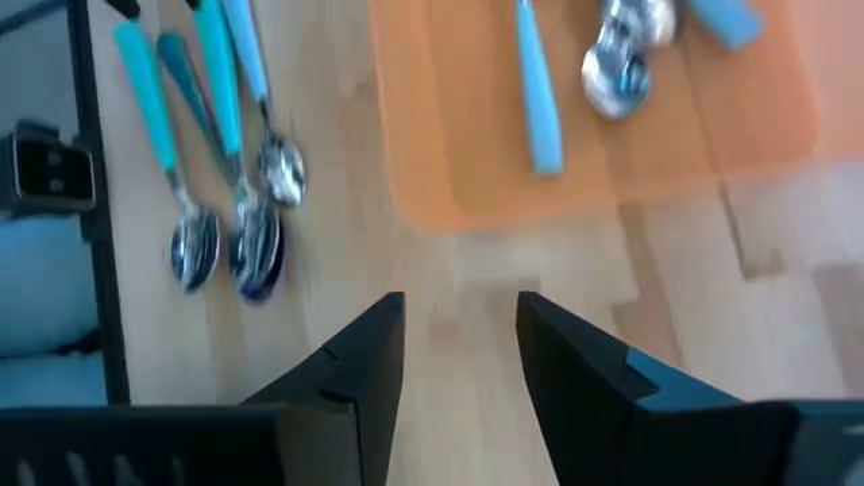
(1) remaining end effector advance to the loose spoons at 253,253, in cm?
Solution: about 13.1 cm
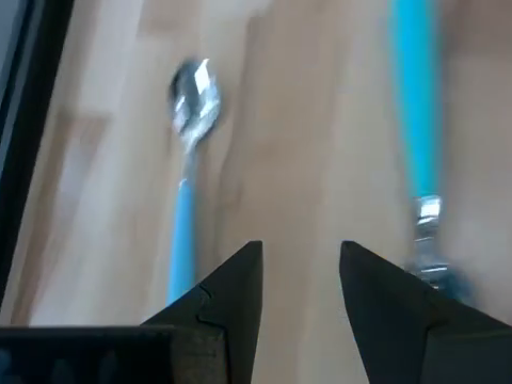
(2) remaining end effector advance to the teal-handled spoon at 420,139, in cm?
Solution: about 7.3 cm
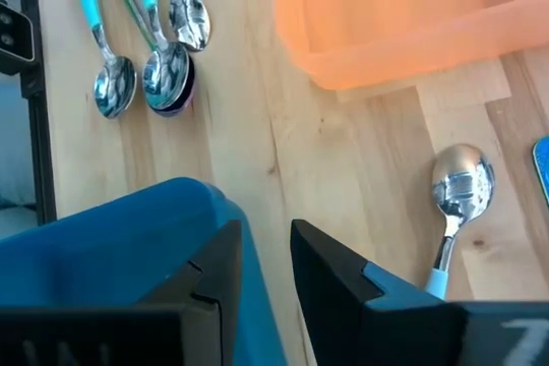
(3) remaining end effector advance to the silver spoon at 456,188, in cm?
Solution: about 6.8 cm
